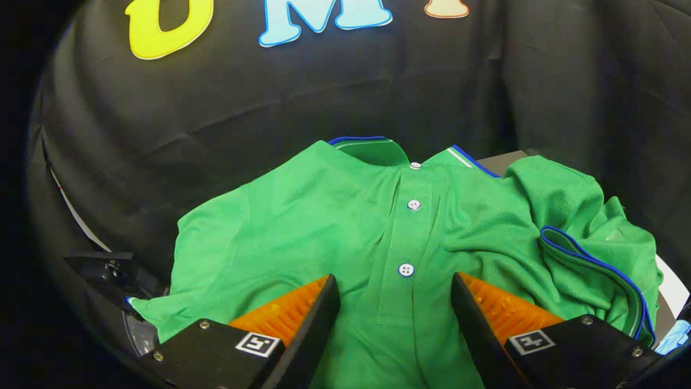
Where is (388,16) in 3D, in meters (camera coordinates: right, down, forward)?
(0.083, -0.539, 0.512)

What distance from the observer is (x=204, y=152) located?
661mm

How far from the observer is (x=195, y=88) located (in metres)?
0.546

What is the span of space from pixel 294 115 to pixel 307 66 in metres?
0.158

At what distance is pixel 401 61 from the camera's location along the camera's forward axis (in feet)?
1.983

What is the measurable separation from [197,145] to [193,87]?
19.1 cm

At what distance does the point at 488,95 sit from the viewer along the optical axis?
2.272 ft

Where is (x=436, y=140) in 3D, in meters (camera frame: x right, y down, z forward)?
(0.302, -0.209, 0.797)

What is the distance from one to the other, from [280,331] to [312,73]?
66.6 cm

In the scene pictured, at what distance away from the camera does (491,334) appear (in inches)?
2.81

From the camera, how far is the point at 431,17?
0.517 m

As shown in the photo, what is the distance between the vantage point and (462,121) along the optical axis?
2.497ft

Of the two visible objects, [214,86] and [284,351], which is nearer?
[284,351]

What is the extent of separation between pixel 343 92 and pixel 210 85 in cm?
38.0

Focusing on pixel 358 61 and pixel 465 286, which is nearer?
pixel 465 286

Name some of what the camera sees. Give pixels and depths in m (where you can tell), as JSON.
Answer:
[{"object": "black cloth wall", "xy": [595, 58], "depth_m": 0.309}, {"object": "blue-trimmed cuff", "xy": [588, 254]}, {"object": "collar", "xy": [378, 150]}]

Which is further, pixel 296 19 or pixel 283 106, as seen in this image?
pixel 283 106

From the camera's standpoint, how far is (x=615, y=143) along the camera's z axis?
36.7 centimetres
